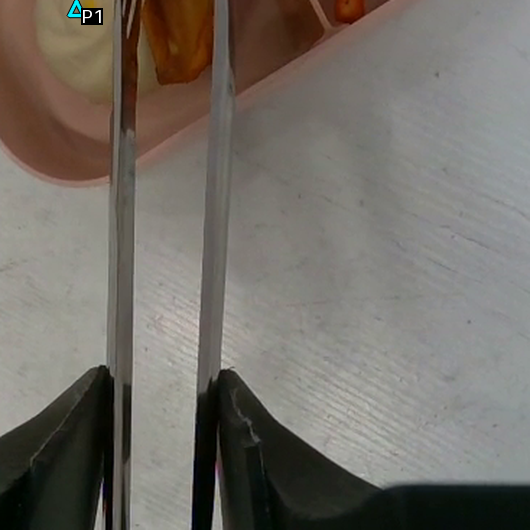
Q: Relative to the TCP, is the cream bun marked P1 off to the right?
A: Nope
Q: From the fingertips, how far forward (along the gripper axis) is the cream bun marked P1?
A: Roughly 5 in
